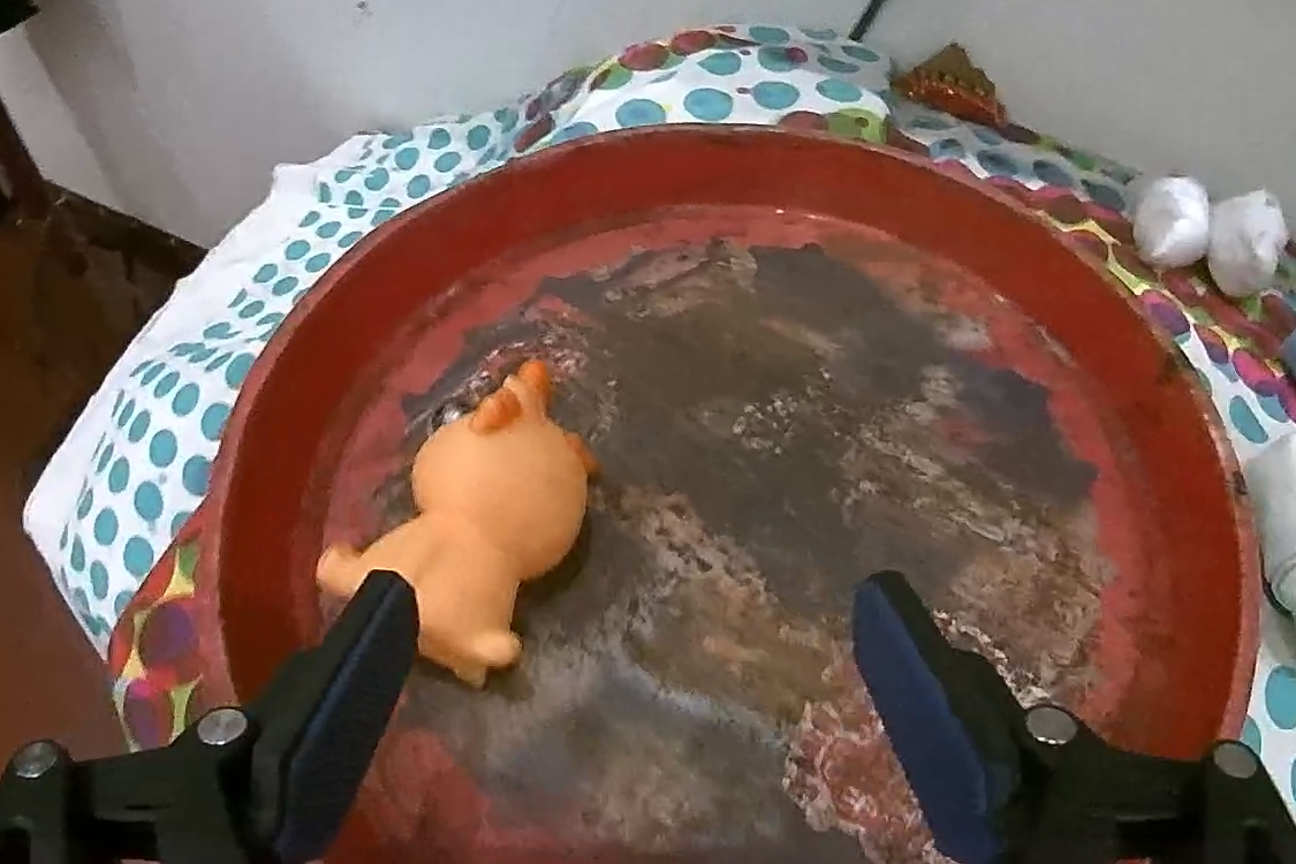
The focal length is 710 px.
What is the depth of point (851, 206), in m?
0.29
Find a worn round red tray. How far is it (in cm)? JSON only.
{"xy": [1203, 536], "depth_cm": 17.1}
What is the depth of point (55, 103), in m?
1.07
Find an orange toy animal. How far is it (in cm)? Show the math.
Position in the image: (491, 524)
Edge pixels: (414, 460), (542, 577)
Size in the image = √((542 − 414)² + (577 − 460)²) = 173 px
Actual size ≈ 4.5 cm
Distance = focal length × actual size / size in the image = 710 × 4.5 / 173 = 18.5 cm
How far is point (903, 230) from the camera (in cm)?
29.0
